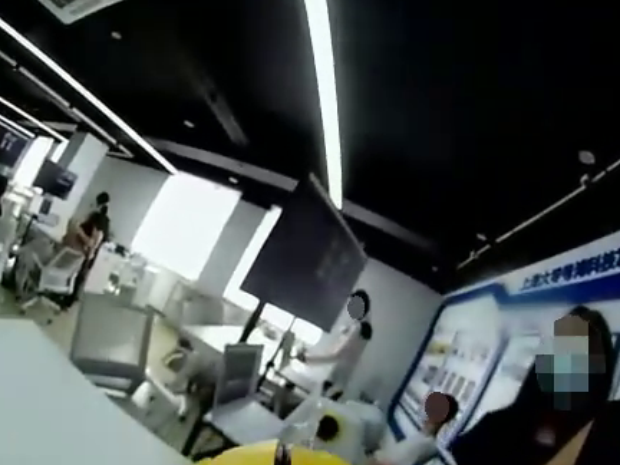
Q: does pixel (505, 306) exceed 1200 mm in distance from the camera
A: Yes.
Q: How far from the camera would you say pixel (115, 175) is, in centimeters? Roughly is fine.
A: The camera is 556 cm from pixel (115, 175).
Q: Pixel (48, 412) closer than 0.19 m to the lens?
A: No.
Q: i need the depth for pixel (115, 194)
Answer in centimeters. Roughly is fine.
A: 541 cm.
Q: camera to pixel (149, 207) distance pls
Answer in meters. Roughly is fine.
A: Roughly 5.25 m.
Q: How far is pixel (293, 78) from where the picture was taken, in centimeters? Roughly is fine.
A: Looks like 246 cm.
